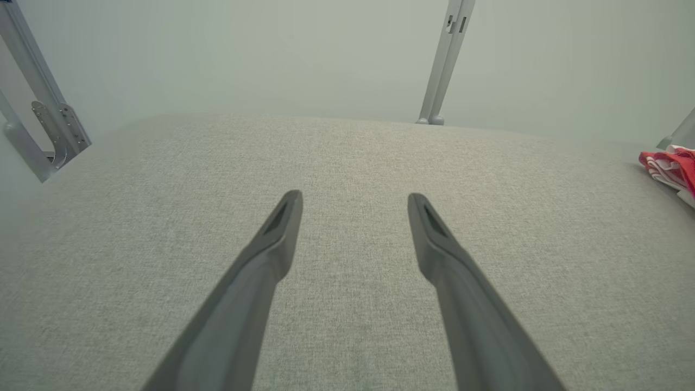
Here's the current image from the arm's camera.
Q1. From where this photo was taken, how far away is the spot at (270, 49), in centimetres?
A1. Roughly 61 cm from the viewpoint.

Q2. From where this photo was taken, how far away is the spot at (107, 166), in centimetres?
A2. Roughly 29 cm from the viewpoint.

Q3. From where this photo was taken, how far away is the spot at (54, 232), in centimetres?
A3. Roughly 22 cm from the viewpoint.

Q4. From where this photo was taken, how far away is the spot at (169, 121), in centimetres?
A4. Roughly 38 cm from the viewpoint.

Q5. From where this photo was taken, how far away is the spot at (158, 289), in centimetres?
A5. Roughly 18 cm from the viewpoint.

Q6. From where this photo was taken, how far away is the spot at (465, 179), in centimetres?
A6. Roughly 31 cm from the viewpoint.

